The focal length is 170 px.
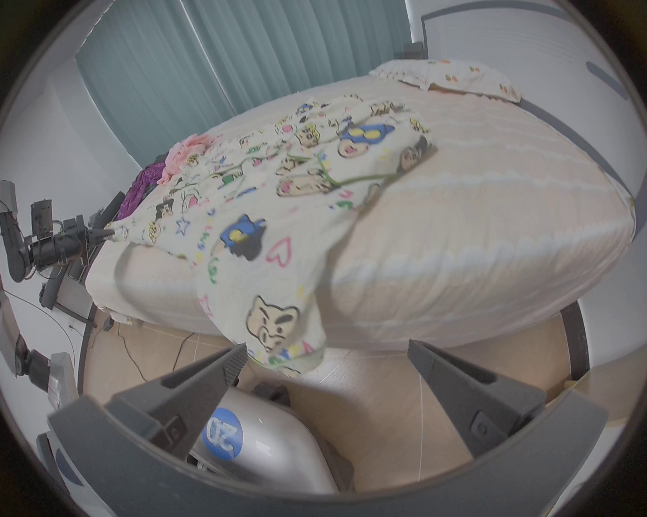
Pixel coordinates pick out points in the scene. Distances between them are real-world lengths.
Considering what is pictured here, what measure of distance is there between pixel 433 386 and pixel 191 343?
884 mm

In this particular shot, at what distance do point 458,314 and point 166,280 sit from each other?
32.8cm

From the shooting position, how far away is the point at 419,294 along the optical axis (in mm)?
118

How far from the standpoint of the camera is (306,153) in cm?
18.8

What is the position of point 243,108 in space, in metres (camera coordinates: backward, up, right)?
(-1.217, 1.410, -0.750)

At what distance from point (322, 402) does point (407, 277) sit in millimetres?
487

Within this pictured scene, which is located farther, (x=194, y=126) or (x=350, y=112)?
(x=194, y=126)

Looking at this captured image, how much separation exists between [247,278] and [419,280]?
0.121 m

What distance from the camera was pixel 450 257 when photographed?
102 mm

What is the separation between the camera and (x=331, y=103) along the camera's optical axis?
1.028 feet

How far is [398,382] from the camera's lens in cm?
37.6

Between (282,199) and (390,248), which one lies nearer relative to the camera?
(390,248)

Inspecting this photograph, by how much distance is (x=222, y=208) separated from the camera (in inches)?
7.10

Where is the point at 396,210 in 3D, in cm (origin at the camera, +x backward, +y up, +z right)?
(-11.8, 3.5, 5.2)

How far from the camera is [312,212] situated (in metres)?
0.125

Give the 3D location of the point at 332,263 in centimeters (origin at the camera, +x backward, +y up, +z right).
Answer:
(-11.6, -0.3, 0.6)

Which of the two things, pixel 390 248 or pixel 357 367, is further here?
pixel 357 367

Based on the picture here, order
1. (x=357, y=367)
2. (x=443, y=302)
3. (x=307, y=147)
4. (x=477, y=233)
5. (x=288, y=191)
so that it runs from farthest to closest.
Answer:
1. (x=357, y=367)
2. (x=307, y=147)
3. (x=288, y=191)
4. (x=443, y=302)
5. (x=477, y=233)

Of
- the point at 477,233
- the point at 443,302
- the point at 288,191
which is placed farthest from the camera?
the point at 288,191

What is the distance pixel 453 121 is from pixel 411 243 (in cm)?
26.1

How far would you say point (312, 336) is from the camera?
114 millimetres

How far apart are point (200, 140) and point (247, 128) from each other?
0.689 ft
